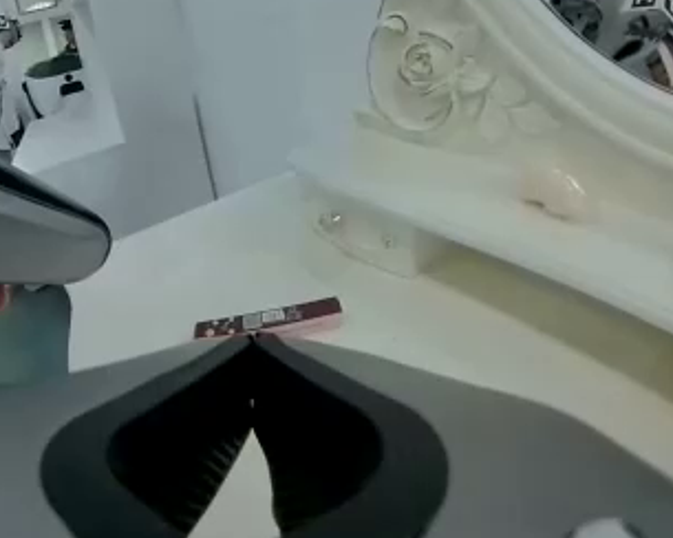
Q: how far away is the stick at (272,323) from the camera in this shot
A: 28.1 cm
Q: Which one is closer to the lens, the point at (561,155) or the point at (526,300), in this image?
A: The point at (561,155)
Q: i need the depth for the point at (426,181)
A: 31.1 cm
